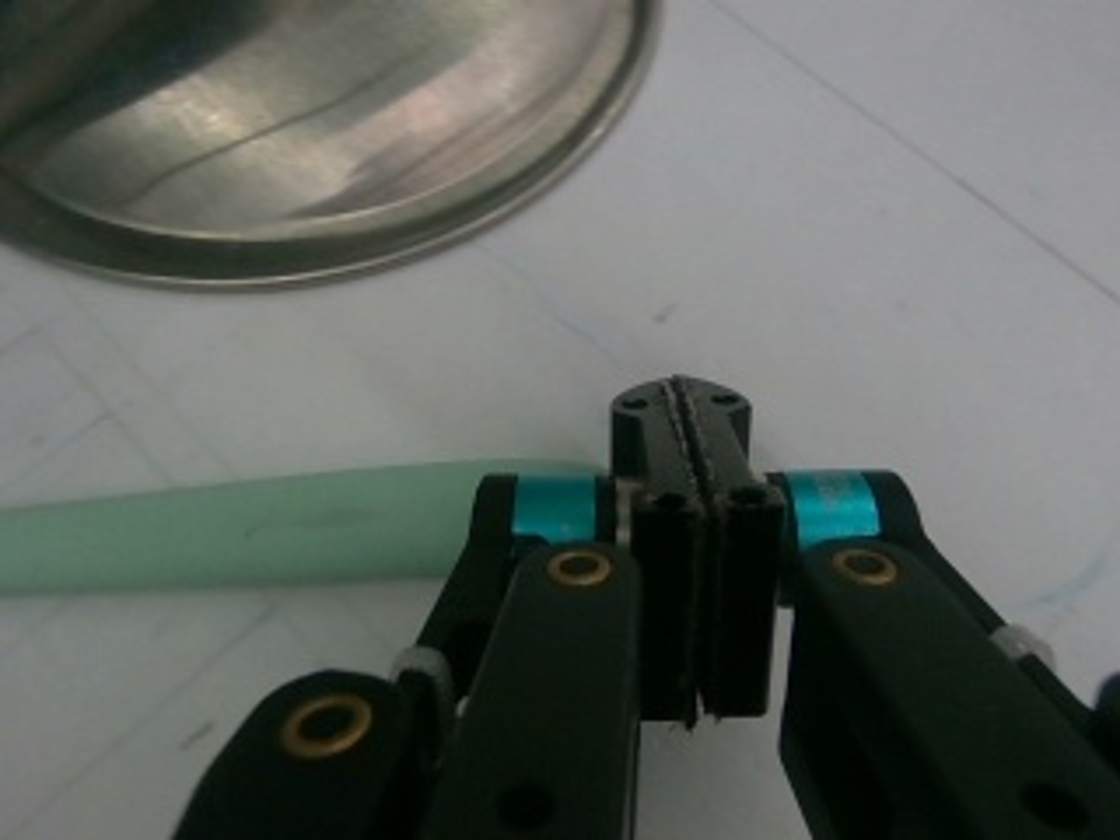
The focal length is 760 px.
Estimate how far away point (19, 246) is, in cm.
12.0
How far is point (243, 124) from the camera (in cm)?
12.4
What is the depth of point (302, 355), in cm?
11.7
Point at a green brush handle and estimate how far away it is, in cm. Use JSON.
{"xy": [183, 530], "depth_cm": 10.6}
